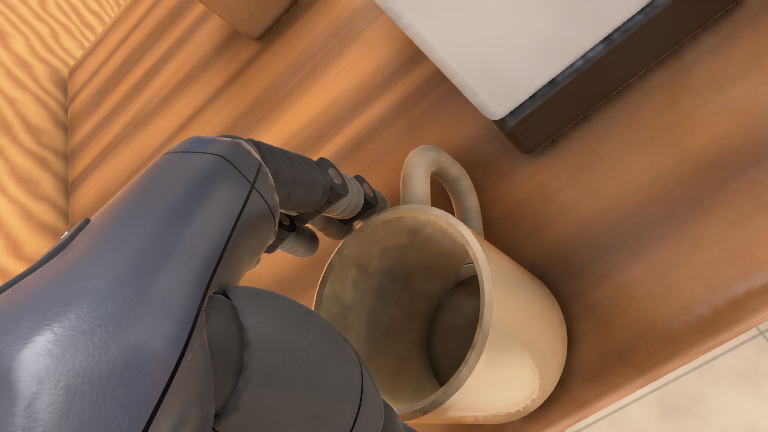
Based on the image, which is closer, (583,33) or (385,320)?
(583,33)

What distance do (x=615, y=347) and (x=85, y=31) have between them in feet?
2.61

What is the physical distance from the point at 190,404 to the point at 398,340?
0.15 m

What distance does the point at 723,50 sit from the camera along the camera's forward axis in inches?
8.55

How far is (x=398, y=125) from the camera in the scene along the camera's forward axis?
307 millimetres

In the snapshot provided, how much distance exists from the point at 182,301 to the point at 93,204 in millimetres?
470

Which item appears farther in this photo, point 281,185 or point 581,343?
point 581,343

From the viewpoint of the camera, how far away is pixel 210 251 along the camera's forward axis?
0.335ft

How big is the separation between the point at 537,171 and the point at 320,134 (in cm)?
14.9

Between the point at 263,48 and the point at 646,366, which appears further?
the point at 263,48

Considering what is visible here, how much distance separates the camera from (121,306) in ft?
0.26

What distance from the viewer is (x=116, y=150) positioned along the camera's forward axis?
50.5 centimetres

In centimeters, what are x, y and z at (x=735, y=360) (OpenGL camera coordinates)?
(50.0, -20.5, -77.9)

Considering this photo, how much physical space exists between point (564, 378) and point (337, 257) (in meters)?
0.10

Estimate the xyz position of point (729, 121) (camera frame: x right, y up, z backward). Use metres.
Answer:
(0.131, 0.036, -0.207)

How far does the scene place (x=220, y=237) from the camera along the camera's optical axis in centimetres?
10.7

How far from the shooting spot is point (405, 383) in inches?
8.42

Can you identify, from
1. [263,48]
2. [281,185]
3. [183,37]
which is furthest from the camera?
[183,37]

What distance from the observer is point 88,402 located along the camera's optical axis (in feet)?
0.23

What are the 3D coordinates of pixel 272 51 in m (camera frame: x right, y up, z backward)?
(-0.083, 0.122, -0.407)

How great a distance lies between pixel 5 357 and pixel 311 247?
16.1 centimetres

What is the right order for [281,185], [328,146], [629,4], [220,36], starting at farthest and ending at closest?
[220,36], [328,146], [629,4], [281,185]

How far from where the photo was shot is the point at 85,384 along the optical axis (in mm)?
71
